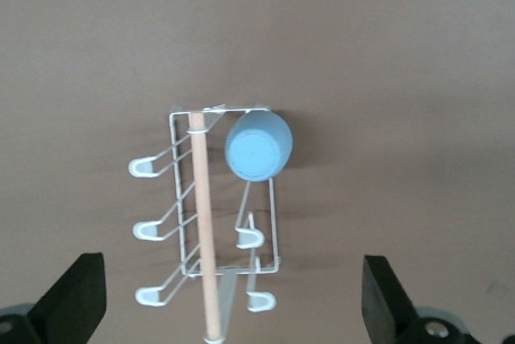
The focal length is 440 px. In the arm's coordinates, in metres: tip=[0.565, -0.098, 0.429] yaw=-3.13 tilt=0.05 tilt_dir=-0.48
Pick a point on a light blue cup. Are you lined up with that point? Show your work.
Light blue cup: at (259, 145)
Spot straight below the gripper: (262, 160)
Error right in the image ~ -0.003 m
Error up in the image ~ 0.015 m
Image right, in the arm's axes = (cos(yaw), sin(yaw)) = (cos(-3.13), sin(-3.13)) = (-1.000, -0.012)
Image up, in the arm's axes = (-sin(yaw), cos(yaw)) = (0.012, -1.000)
Move = error right * image right + error up * image up = -0.003 * (-1.000, -0.012) + 0.015 * (0.012, -1.000) = (0.003, -0.015) m
Goal = tip + move = (0.565, -0.098) + (0.003, -0.015) = (0.568, -0.113) m
Distance to move = sqrt(0.003**2 + (-0.015)**2) = 0.015 m
Lined up (within 0.02 m)? 0.015 < 0.02, so yes
